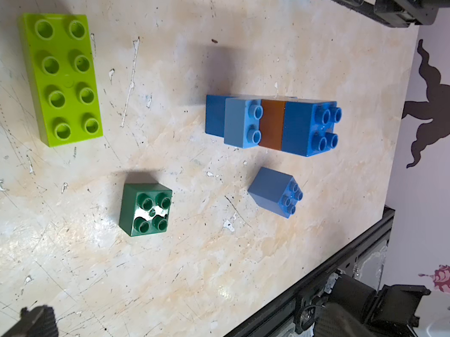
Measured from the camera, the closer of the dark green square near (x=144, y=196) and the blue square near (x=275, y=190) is the dark green square.
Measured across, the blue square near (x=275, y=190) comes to 50mm.
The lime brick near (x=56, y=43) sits 148mm from the camera.
